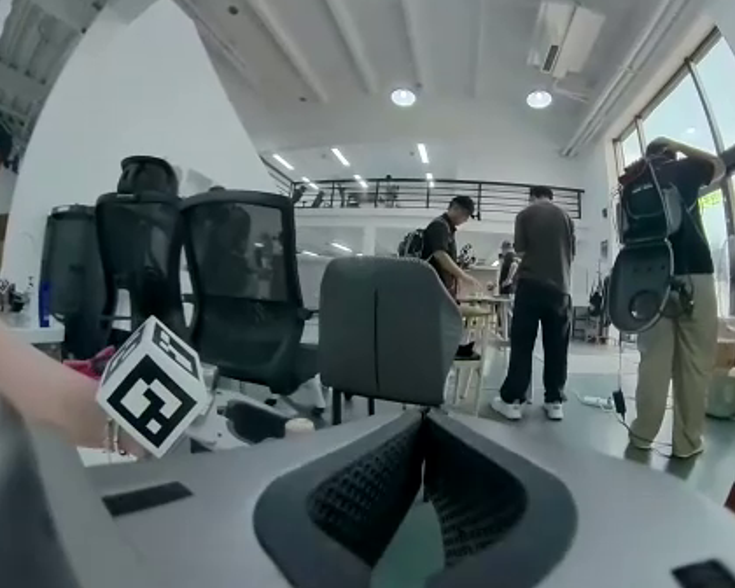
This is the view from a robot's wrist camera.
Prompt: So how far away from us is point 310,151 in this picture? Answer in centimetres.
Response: Maybe 669.9 centimetres.

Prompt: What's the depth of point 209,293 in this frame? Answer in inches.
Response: About 37.7 inches.

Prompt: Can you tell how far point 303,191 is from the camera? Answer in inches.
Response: 282.9 inches or so.

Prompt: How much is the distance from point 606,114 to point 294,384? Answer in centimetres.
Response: Straight line: 669.2 centimetres.

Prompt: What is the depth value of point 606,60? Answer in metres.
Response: Its depth is about 2.532 metres.

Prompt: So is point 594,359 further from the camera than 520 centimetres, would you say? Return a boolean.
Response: False

